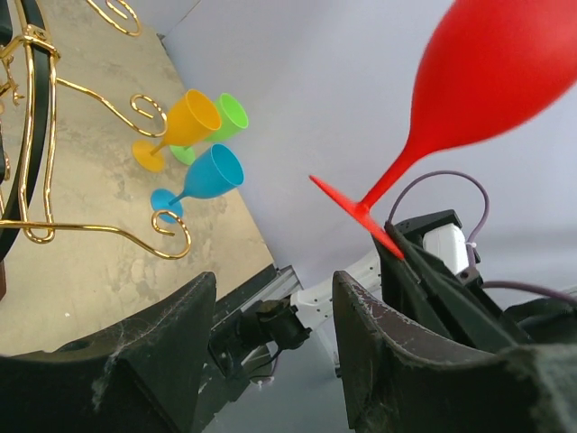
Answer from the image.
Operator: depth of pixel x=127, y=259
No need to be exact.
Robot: 56 cm.
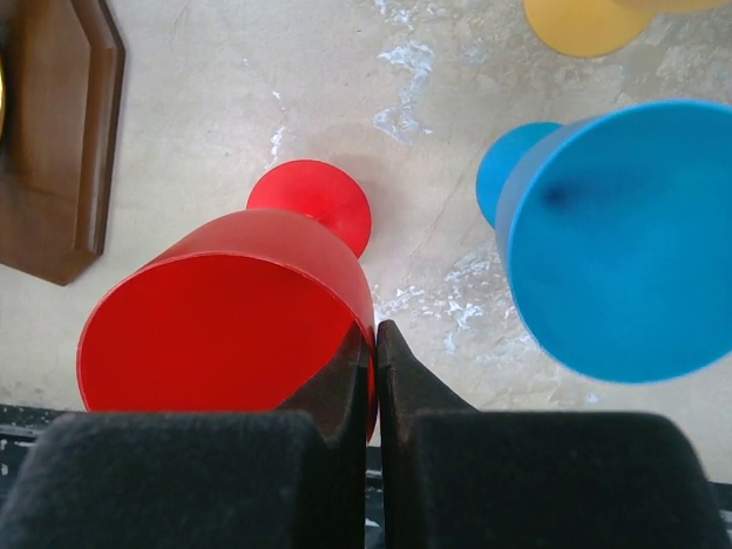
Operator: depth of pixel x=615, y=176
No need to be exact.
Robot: 20 cm.
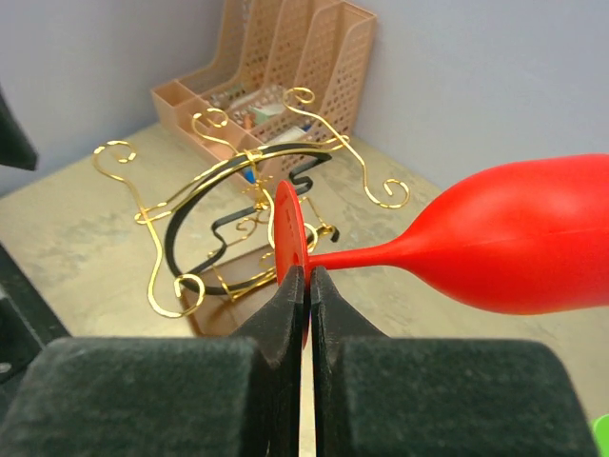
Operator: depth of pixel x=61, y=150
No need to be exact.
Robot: 78 cm.
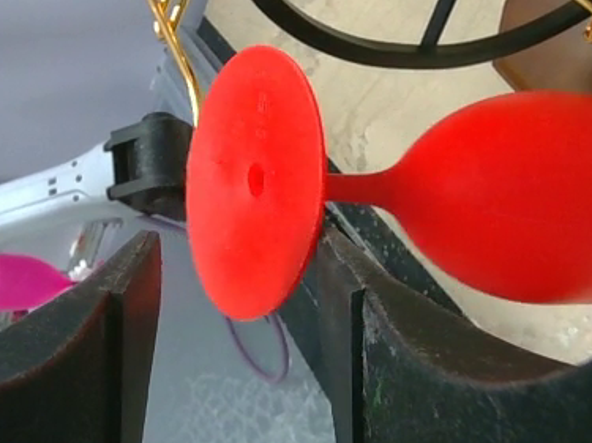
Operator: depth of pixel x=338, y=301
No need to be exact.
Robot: 11 cm.
